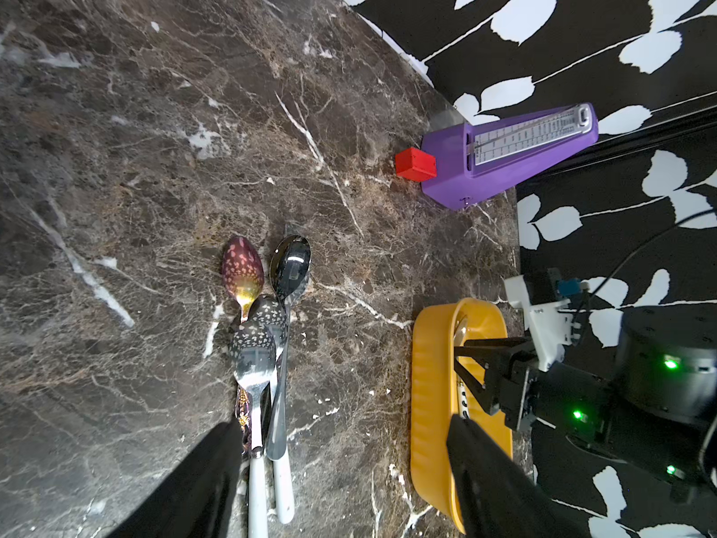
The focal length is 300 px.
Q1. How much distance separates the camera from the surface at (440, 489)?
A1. It's 13.3 inches away.

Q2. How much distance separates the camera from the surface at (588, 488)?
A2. It's 26.9 inches away.

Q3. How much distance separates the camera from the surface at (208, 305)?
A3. It's 9.2 inches away.

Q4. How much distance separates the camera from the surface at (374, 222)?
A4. It's 14.9 inches away.

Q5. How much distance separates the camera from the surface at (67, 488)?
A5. It's 6.6 inches away.

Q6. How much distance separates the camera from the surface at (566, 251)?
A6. It's 30.0 inches away.

